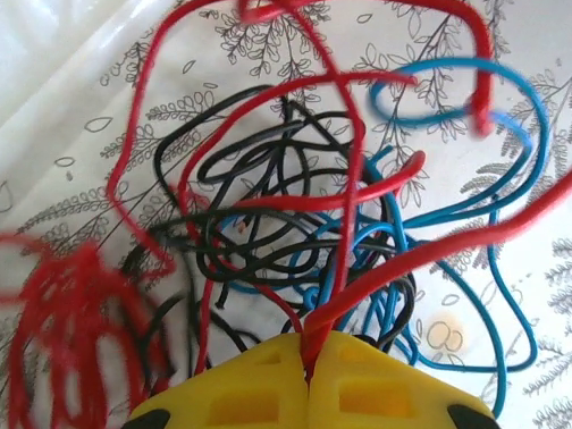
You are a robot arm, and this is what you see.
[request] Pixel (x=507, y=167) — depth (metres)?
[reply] ~0.151 m.
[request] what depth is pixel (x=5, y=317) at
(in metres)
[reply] ~0.114 m.
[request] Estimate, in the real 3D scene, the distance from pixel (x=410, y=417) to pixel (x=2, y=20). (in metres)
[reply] ~0.093 m.
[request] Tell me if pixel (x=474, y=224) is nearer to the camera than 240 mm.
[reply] Yes.
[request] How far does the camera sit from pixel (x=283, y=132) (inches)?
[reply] ~5.1 in.
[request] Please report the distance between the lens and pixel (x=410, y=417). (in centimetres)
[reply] ~6.3 cm.
